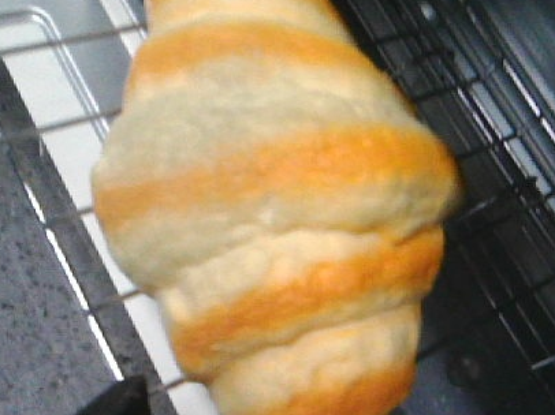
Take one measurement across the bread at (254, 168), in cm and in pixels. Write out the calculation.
Physical size ≈ 10.9 cm
Edges: (145, 3), (405, 397)
Apparent size = √((405 − 145)² + (397 − 3)²) = 472 px
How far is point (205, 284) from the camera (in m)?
0.127
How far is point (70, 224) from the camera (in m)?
0.227
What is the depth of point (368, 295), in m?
0.131
